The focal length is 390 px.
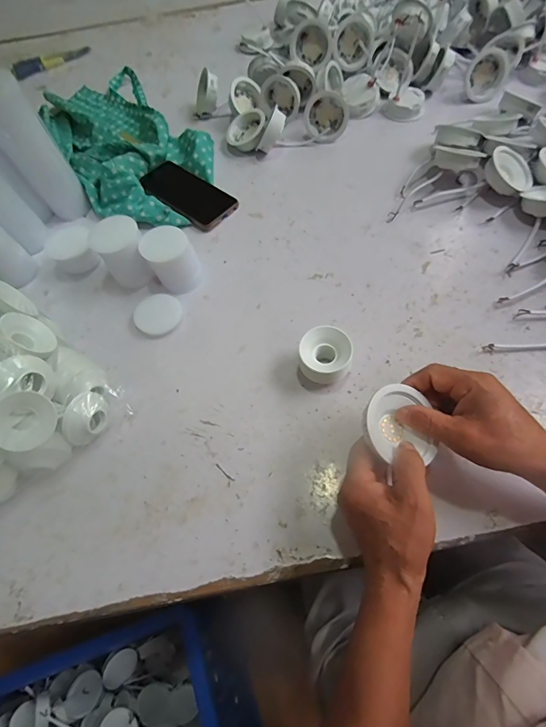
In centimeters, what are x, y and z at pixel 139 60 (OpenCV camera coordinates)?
(-28.5, -64.8, 82.7)

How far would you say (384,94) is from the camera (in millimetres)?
693

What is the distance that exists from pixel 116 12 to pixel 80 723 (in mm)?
1649

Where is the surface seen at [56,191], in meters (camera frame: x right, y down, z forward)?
(-0.318, -0.253, 0.568)

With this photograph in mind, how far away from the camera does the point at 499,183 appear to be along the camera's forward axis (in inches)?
21.02

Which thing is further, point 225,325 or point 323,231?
point 323,231

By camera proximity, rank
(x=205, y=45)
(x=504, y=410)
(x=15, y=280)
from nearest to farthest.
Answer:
(x=504, y=410), (x=15, y=280), (x=205, y=45)

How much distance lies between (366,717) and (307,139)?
73.7 centimetres

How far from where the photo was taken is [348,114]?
644mm

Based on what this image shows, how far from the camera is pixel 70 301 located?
535 millimetres

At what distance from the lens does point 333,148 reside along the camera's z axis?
25.21 inches

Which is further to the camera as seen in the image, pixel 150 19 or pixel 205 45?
pixel 150 19

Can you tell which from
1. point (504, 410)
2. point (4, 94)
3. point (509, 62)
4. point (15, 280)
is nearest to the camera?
point (504, 410)

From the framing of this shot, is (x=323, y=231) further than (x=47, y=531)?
Yes

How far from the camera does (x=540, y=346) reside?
1.436 feet

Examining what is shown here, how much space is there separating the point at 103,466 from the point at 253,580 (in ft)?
0.654

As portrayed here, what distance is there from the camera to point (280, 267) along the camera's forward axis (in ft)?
1.758

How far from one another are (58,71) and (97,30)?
0.556 ft

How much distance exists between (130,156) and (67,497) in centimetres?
50.8

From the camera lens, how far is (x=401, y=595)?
0.275 meters

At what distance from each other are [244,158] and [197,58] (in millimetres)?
358

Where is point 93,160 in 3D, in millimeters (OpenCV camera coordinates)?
(-289, -328, 623)

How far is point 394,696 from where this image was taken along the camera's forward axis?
0.260 m
